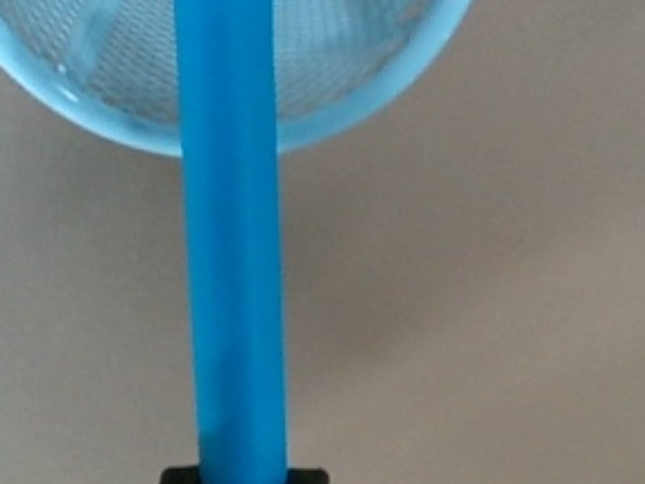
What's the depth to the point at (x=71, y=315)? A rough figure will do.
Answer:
314 mm.
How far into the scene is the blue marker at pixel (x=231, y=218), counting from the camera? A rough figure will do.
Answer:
136 mm.
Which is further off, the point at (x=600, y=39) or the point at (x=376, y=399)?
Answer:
The point at (x=376, y=399).
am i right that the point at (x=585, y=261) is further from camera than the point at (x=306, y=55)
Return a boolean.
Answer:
True
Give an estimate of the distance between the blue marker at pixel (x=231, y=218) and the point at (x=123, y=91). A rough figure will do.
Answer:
43 mm.
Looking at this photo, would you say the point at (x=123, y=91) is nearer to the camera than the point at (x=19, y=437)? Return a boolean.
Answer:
True
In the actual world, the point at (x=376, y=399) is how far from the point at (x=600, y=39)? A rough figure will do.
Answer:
160 mm.
